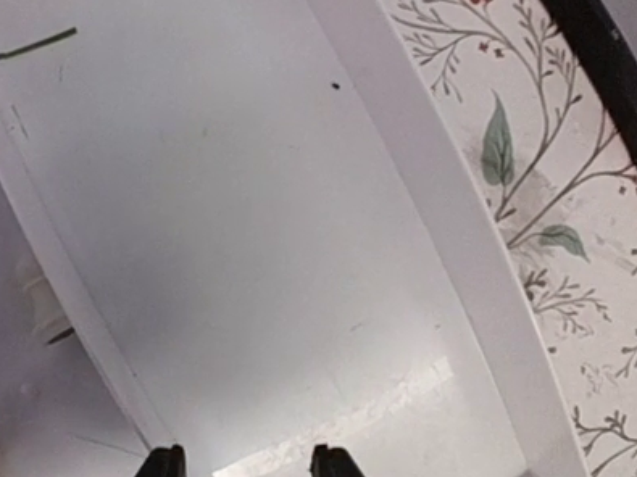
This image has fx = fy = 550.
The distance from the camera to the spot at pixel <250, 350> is 156mm.
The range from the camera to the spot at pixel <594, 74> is 190mm.
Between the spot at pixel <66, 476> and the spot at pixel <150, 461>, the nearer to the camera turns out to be the spot at pixel <150, 461>.
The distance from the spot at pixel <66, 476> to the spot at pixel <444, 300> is 129mm.
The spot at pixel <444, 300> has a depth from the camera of 175mm.
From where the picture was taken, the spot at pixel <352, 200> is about 165mm away.
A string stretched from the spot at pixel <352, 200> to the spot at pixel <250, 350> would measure 53mm.
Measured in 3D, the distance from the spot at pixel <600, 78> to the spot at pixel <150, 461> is 198mm.
